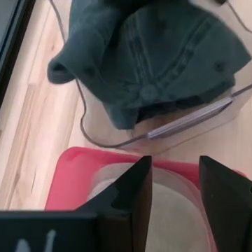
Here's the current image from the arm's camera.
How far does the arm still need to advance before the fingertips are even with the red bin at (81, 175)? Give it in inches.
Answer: ~5.9 in.
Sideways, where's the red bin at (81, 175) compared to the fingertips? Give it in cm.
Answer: Left 10.4 cm.
